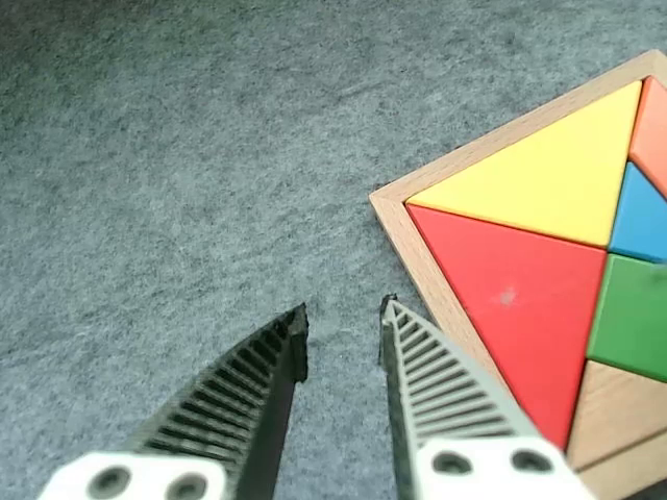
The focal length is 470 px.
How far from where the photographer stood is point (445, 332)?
0.156m

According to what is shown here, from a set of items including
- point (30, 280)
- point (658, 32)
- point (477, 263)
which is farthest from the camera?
point (30, 280)

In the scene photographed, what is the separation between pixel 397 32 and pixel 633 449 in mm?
189

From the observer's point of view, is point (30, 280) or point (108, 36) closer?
point (30, 280)

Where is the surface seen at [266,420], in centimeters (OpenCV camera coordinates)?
(-1.3, 3.4, 9.4)

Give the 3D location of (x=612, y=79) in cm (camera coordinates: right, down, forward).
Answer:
(10.4, -6.3, 17.6)

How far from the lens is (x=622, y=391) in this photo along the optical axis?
0.138 metres

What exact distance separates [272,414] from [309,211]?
11.0 centimetres

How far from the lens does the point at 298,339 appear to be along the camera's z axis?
119 millimetres

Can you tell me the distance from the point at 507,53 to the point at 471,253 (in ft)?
0.318

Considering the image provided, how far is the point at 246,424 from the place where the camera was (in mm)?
87

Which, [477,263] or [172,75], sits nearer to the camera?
[477,263]

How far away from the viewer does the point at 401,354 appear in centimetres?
10.5

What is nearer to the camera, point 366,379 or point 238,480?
point 238,480

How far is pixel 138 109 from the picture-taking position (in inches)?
9.67

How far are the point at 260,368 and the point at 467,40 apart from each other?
17.6cm

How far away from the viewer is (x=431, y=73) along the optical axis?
0.682ft

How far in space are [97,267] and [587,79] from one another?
222 mm

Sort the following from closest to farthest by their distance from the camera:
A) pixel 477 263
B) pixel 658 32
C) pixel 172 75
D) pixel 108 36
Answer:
pixel 477 263
pixel 658 32
pixel 172 75
pixel 108 36

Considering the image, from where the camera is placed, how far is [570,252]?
6.10 inches

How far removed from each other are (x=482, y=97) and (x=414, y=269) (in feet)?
0.274

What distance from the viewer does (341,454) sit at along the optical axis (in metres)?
0.158

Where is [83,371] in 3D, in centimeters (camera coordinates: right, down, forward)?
(-10.2, 5.0, 19.5)
